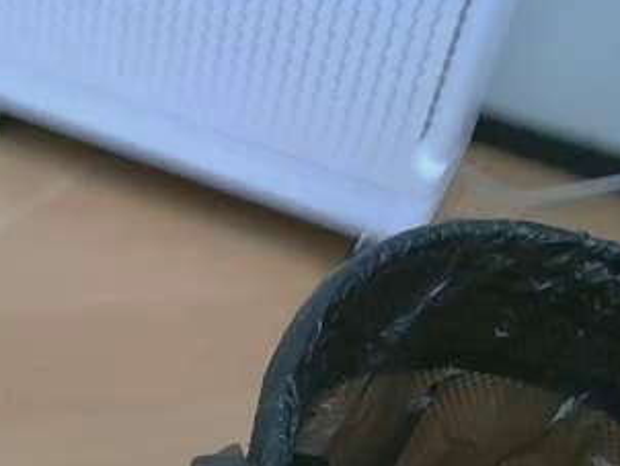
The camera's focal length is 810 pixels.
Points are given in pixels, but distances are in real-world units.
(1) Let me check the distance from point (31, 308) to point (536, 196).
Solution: 0.706 m
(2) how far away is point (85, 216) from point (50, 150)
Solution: 0.149 m
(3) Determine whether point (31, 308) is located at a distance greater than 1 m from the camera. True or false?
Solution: false
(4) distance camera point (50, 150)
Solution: 0.916 m
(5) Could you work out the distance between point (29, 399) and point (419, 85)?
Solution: 0.425 m
